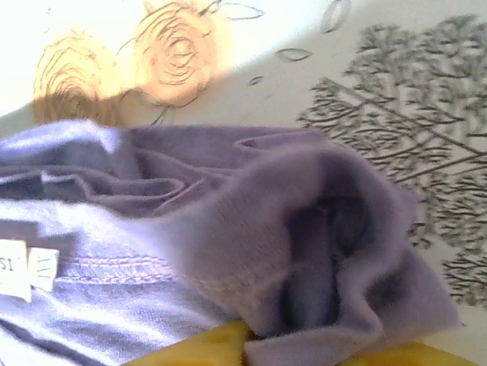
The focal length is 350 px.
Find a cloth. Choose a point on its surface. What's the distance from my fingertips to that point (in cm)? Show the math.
Where the fingertips would meet: at (288, 334), depth ≈ 9.3 cm
Cloth: at (187, 230), depth ≈ 7.7 cm
Ahead = object depth − fingertip depth = 7.7 − 9.3 = -1.6 cm
Right of the fingertips ≈ -2.3 cm
Down from the fingertips ≈ -3.0 cm
Distance = √(ahead² + right² + down²) = √((-1.6)² + (-2.3)² + (-3.0)²) = 4.1 cm
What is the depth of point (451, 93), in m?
0.070
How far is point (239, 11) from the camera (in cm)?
8.3
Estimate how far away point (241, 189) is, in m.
0.075
